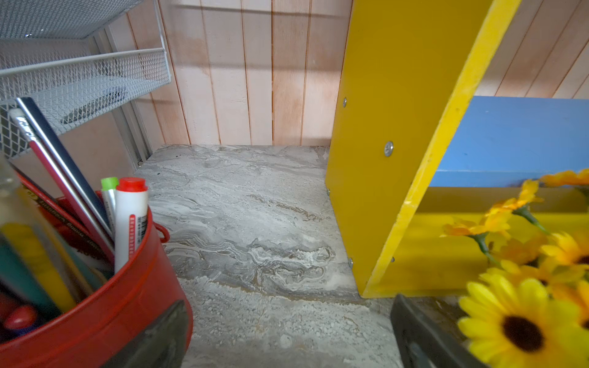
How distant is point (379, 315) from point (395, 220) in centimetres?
10.4

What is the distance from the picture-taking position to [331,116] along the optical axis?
0.45 m

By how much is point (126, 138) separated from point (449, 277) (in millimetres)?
549

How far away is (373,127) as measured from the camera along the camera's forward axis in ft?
0.61

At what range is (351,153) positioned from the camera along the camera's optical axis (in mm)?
238

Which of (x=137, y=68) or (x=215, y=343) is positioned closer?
(x=215, y=343)

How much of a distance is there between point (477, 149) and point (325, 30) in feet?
1.09

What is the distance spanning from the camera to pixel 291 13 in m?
0.36

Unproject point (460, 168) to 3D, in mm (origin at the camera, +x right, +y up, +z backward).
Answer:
(108, 12, -130)

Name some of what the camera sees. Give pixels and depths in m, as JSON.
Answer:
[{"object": "bloom", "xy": [522, 331], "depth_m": 0.076}, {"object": "red pen cup", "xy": [111, 318], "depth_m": 0.101}, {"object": "marker", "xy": [131, 220], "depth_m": 0.119}]

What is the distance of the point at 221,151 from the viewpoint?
0.45 metres

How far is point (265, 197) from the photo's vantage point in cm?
33.0

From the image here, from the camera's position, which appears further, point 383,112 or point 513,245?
point 383,112

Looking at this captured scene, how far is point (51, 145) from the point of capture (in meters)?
0.13

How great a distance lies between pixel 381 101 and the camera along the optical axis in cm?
17.0

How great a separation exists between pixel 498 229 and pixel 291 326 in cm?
16.7

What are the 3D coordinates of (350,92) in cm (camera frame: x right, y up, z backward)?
(7.1, 10.4, -24.1)
